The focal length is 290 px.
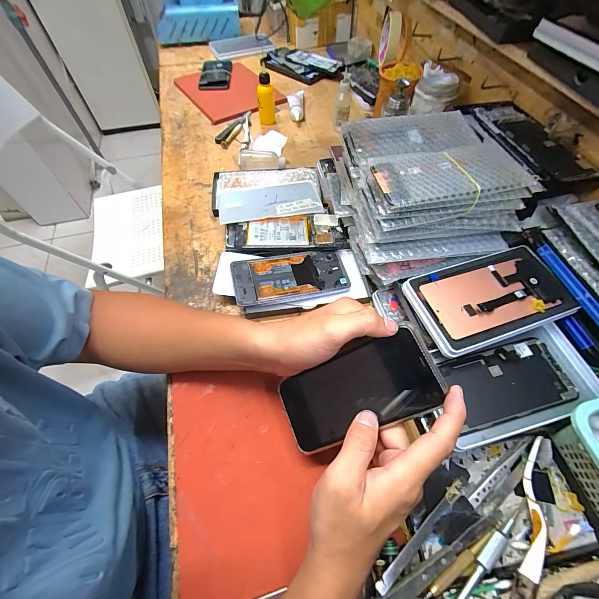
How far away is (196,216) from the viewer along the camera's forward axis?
0.493m

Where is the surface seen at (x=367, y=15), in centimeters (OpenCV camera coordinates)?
(17.8, -73.9, 75.9)

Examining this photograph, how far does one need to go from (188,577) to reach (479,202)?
1.544 ft

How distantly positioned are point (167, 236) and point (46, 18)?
1496mm

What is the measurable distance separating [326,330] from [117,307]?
0.244 metres

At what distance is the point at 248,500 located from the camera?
28.4cm

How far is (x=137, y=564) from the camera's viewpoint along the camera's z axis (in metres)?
0.354

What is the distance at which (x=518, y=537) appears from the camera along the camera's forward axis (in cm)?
27.3

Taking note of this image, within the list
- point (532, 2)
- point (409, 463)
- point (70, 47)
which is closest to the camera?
point (409, 463)

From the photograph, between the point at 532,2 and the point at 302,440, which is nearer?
the point at 302,440

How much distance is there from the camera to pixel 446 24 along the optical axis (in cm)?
51.5

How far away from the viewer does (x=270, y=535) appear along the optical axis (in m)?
0.269

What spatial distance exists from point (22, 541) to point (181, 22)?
1.078 m

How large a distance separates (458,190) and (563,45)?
168mm

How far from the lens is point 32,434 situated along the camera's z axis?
26.3 cm

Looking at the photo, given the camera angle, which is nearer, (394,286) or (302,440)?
(302,440)

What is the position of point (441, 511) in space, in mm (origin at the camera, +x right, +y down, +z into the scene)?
(135, 201, 275)

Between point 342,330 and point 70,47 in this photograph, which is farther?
point 70,47

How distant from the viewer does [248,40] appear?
82.0cm

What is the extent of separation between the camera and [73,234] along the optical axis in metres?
1.309

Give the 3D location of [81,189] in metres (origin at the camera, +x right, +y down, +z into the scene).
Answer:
(-1.016, -0.511, 1.355)

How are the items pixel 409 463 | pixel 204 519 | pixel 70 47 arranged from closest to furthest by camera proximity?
pixel 409 463
pixel 204 519
pixel 70 47

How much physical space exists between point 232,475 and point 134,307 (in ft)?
0.684
